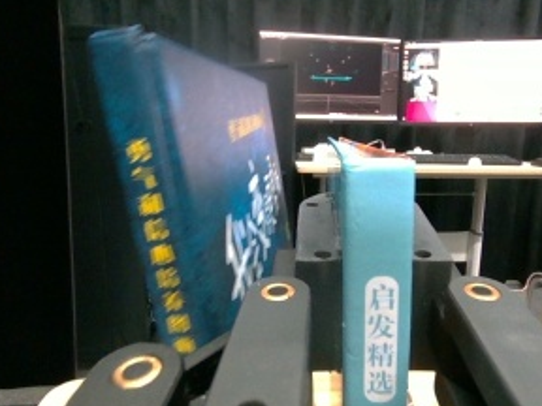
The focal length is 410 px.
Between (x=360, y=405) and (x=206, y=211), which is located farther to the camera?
(x=206, y=211)

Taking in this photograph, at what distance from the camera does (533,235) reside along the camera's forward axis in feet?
6.941

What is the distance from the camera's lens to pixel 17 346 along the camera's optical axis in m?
1.232

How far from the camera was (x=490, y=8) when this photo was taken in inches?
74.29

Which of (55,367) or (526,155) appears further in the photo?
(526,155)

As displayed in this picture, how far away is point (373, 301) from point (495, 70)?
192.7 cm

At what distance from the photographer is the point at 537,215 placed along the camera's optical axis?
2094mm

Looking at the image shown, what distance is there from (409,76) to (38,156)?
1.400 m

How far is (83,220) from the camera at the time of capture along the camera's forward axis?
1359 mm

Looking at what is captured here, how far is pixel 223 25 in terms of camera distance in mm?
1907

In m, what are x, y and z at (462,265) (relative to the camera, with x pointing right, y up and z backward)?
(0.947, -0.313, -1.929)

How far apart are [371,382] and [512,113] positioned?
6.419ft

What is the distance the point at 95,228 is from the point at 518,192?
79.90 inches

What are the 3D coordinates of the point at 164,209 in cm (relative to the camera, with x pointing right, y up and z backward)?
(-1.9, -0.1, -7.6)

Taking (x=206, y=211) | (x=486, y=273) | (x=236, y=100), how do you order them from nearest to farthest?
(x=206, y=211)
(x=236, y=100)
(x=486, y=273)

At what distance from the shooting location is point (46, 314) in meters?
1.219

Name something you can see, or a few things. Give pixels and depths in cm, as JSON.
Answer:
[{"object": "teal book", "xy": [375, 262], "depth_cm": 6.9}]

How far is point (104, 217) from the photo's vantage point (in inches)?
53.57
